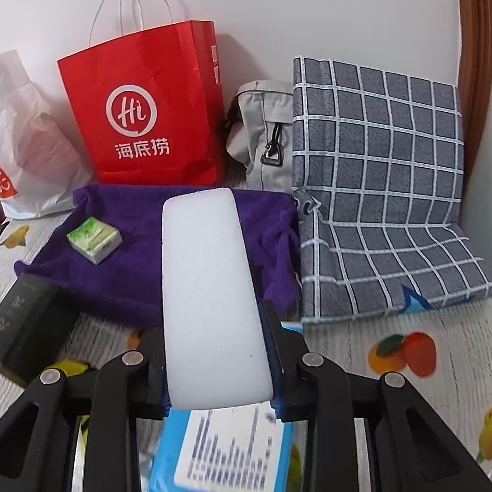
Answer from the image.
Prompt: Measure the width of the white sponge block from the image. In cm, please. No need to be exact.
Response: The white sponge block: about 3 cm.

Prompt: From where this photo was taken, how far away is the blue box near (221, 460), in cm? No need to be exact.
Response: Close to 13 cm.

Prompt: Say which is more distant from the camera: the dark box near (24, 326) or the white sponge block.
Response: The dark box is further away.

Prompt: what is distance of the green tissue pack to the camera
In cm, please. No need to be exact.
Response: The green tissue pack sits about 35 cm away.

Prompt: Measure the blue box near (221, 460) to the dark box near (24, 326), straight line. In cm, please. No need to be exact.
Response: Around 22 cm, point to point.

